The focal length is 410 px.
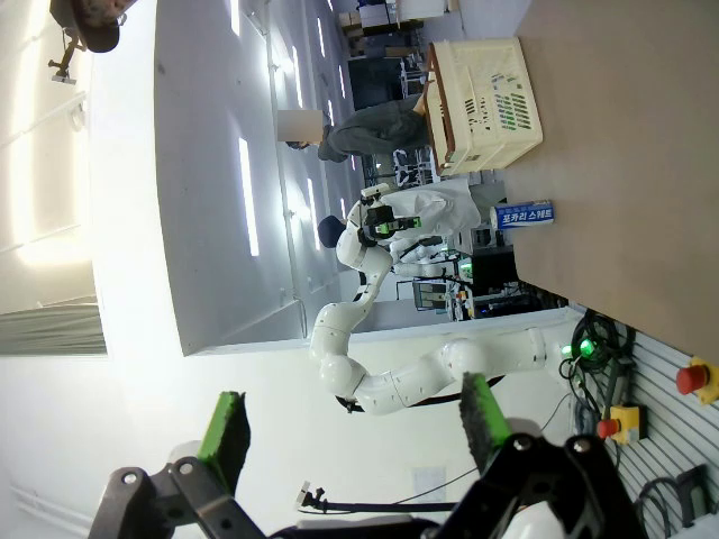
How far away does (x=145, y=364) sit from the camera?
2.099 metres

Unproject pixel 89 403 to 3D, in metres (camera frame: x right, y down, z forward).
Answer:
(-1.834, 0.858, 2.212)

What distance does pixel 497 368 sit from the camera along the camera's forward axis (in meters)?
0.954

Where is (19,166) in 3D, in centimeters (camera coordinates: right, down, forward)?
(-317.7, -102.9, 270.3)

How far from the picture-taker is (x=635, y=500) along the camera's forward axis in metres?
0.642

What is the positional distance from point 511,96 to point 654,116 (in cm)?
42.9

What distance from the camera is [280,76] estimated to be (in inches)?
152.05

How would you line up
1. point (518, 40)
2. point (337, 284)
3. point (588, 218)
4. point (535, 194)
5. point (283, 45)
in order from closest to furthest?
point (588, 218) < point (518, 40) < point (535, 194) < point (283, 45) < point (337, 284)

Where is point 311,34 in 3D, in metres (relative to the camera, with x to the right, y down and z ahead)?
(-0.658, -3.296, 4.781)

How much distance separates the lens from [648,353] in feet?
2.114

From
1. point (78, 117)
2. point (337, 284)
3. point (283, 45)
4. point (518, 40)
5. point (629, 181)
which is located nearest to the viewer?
point (629, 181)

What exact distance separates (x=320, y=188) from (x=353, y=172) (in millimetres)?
1657

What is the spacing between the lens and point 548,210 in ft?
2.537

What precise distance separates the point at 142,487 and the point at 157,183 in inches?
88.91

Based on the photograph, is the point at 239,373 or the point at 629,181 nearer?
the point at 629,181

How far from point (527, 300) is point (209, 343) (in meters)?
2.389

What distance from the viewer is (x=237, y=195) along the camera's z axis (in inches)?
115.85

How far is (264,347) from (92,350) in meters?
1.380

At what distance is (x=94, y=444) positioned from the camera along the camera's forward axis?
88.25 inches

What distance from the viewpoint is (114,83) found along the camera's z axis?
76.20 inches

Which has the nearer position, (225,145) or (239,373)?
(239,373)

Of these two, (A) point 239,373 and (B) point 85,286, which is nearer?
(A) point 239,373

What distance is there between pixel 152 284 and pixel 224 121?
1436mm
